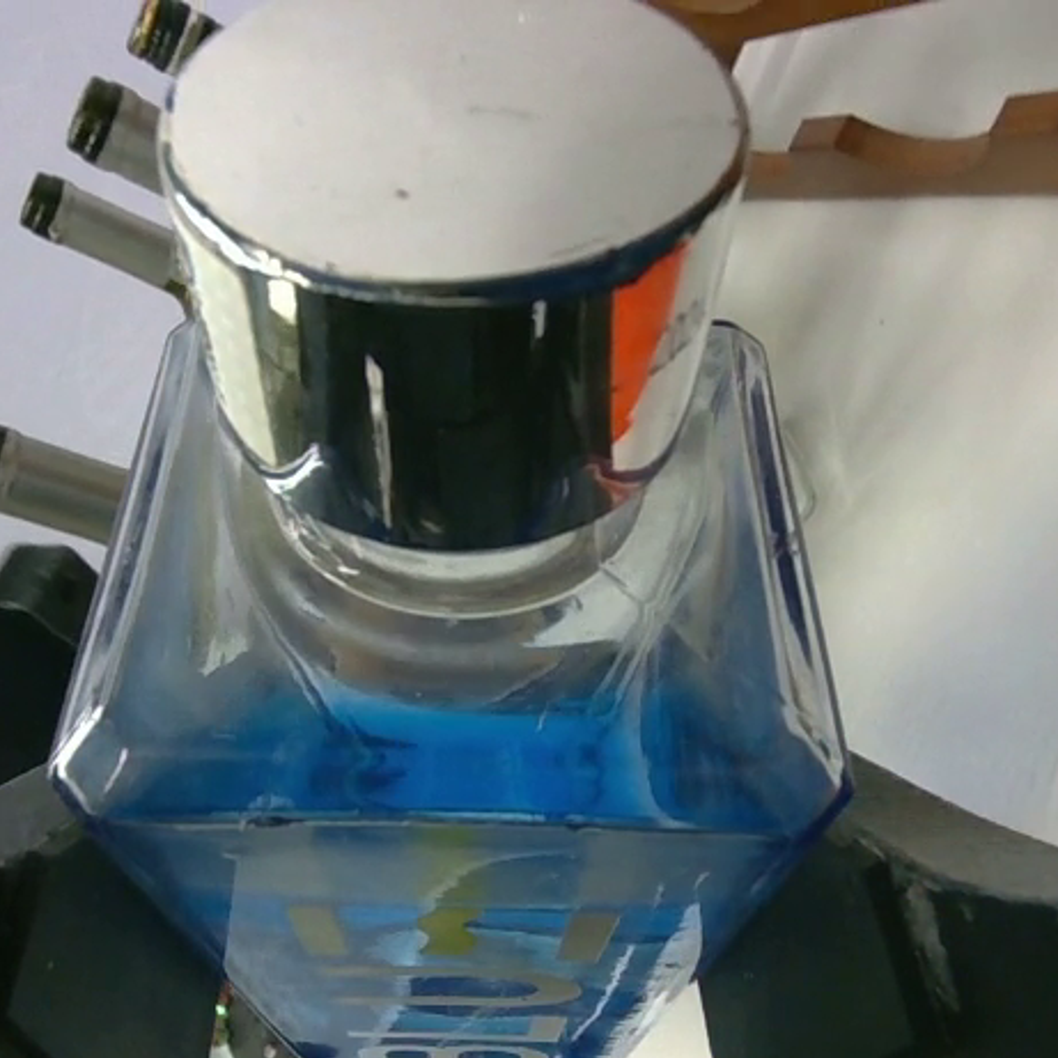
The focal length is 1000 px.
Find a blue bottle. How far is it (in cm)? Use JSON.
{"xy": [448, 758], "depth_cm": 7.0}
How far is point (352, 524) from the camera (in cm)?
6.8
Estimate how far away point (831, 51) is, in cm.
47.1
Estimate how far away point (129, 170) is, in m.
0.35
